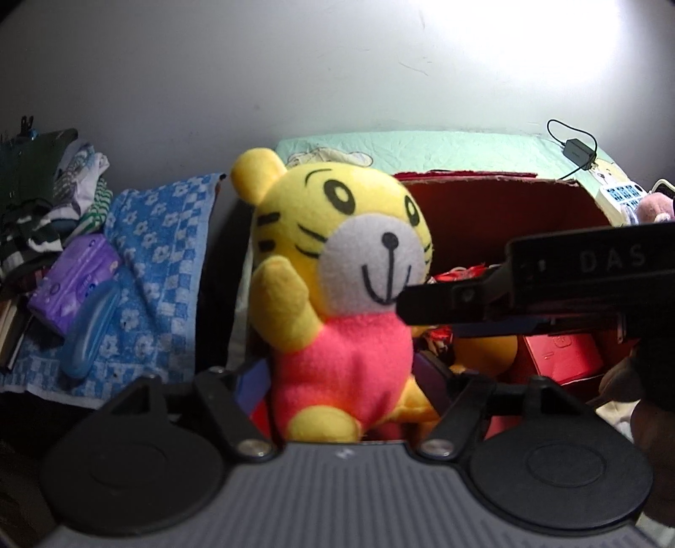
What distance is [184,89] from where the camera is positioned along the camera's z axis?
434 mm

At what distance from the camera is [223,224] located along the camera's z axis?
2.095 ft

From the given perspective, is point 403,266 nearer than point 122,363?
Yes

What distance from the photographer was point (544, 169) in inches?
18.34

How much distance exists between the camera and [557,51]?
15.31 inches

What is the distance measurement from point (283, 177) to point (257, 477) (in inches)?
5.67

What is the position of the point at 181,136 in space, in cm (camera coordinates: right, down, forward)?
(-32.7, -28.3, 50.9)

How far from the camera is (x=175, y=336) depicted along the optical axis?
1.022ft

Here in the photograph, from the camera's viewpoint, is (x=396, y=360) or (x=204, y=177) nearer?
(x=396, y=360)

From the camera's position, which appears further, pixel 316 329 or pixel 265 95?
pixel 265 95

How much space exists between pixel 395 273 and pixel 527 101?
60.0cm

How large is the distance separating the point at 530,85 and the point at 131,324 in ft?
2.593

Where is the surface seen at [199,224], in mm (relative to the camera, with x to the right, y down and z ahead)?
(-218, -81, 421)

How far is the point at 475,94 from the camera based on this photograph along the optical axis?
48.8 centimetres

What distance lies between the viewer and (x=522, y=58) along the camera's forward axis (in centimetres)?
41.7

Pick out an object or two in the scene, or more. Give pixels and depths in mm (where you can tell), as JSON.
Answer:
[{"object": "black bar", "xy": [548, 287], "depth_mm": 68}, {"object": "power strip", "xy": [620, 195]}, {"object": "blue towel", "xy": [160, 261], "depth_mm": 382}, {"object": "yellow tiger plush", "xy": [337, 290], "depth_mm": 152}, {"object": "red cardboard box", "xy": [498, 202], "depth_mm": 248}, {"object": "purple pack", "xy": [71, 282]}]

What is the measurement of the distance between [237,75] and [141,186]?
0.342 meters

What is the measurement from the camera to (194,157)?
55.1 centimetres
